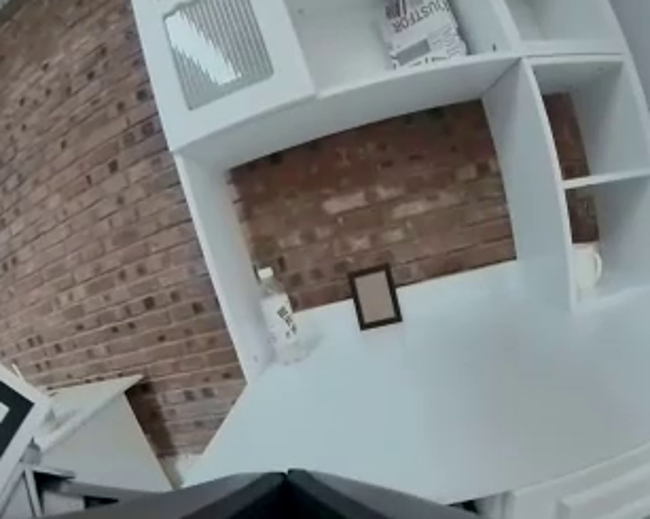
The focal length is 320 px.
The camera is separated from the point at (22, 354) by 102.4 centimeters.
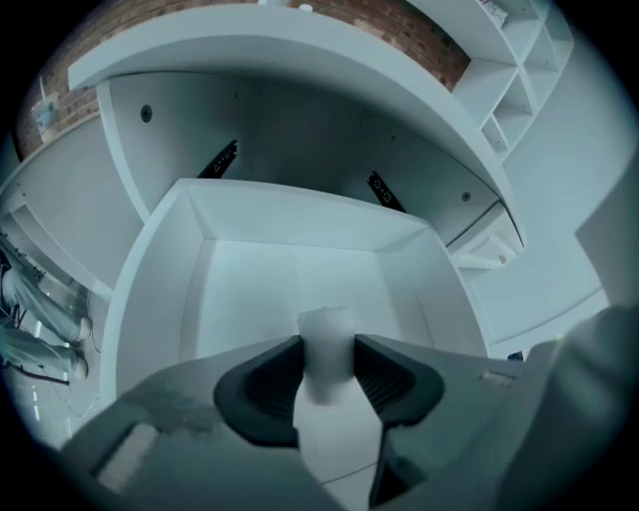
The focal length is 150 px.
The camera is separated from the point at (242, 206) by 13.8 centimeters.
